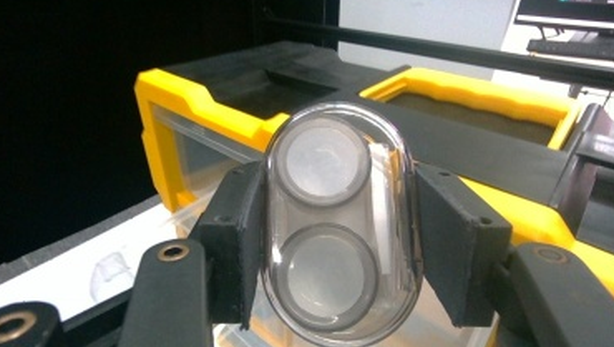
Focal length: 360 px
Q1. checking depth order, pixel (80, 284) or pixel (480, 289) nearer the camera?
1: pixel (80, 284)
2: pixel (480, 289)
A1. 2

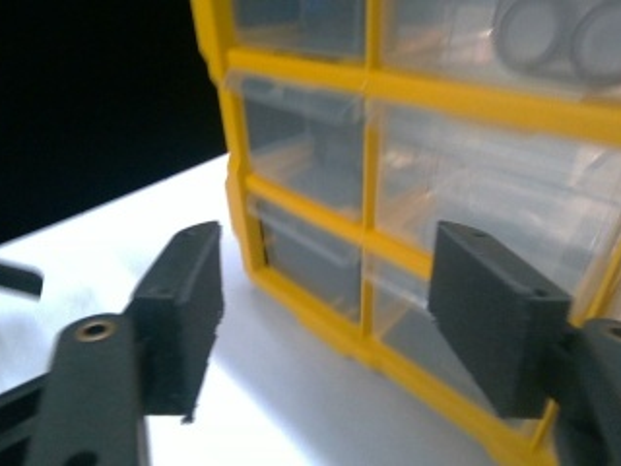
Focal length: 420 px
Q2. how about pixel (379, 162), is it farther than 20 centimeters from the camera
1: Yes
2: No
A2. 1

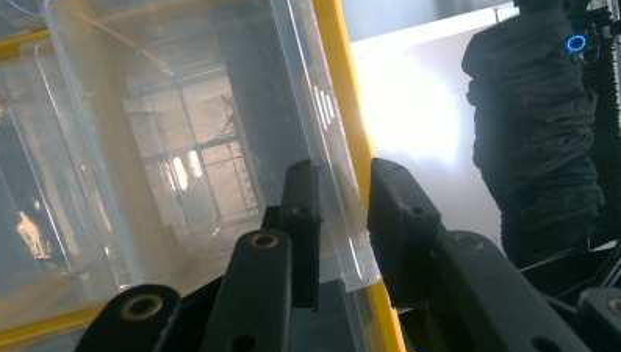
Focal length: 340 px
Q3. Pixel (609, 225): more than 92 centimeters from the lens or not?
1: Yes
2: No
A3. 1

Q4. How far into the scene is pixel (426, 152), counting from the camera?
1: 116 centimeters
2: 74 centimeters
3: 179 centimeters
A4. 3

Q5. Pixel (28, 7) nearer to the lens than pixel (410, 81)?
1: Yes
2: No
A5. 1

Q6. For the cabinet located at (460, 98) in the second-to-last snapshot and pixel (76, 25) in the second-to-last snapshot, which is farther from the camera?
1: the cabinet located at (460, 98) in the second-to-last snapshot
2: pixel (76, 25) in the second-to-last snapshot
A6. 2

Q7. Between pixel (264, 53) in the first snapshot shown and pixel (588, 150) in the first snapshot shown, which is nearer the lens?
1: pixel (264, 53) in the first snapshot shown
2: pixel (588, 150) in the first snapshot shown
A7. 2

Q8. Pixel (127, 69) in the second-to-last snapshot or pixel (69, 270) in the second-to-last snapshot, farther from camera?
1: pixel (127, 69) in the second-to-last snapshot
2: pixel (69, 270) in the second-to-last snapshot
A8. 1

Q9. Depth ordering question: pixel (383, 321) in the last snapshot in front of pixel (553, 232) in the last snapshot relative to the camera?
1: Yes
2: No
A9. 1

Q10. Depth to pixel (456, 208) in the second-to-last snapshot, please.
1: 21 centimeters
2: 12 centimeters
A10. 1

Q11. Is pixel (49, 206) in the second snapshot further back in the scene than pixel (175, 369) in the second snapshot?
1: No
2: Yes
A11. 2

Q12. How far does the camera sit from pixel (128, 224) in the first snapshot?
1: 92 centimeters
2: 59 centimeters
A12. 2

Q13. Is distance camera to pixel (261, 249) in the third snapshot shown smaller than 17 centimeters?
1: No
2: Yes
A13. 2

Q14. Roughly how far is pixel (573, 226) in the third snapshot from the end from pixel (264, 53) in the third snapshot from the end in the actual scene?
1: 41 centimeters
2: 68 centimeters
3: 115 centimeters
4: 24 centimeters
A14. 4

